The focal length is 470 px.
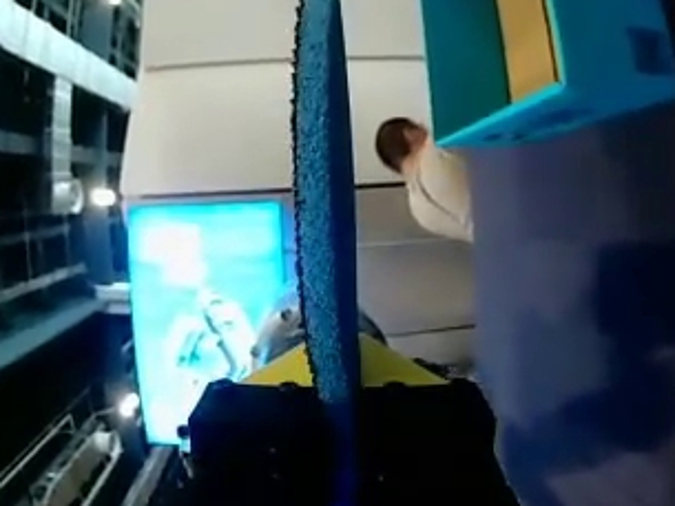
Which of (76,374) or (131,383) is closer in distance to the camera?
(76,374)

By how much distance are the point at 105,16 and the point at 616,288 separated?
20.913 ft

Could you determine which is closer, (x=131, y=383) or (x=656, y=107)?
(x=656, y=107)

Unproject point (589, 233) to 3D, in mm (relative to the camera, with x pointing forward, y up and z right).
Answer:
(512, 13, 307)

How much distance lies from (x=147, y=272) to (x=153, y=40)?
113.2 centimetres

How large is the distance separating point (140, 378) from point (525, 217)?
168.4 cm

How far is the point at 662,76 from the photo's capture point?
1.029 feet

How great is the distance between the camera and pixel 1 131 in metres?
4.14

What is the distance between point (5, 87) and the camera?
4075 millimetres

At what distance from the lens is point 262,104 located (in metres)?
1.99

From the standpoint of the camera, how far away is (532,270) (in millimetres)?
679

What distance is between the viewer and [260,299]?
6.034ft

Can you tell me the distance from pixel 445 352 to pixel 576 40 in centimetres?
195.8

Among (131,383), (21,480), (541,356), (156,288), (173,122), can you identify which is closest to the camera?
(541,356)

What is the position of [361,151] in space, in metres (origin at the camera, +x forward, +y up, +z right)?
(1.968, 0.436, 0.105)

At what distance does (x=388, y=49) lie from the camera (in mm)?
2077

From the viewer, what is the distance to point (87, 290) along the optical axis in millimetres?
5953

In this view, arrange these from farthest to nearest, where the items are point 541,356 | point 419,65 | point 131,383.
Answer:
point 131,383 > point 419,65 > point 541,356

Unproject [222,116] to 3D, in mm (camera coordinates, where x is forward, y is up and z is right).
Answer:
(1957, 596, -514)

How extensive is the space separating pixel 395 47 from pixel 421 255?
100.5 cm

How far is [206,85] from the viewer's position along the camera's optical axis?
199.5 centimetres

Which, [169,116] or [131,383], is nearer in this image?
[169,116]

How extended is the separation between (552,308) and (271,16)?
1.95 metres
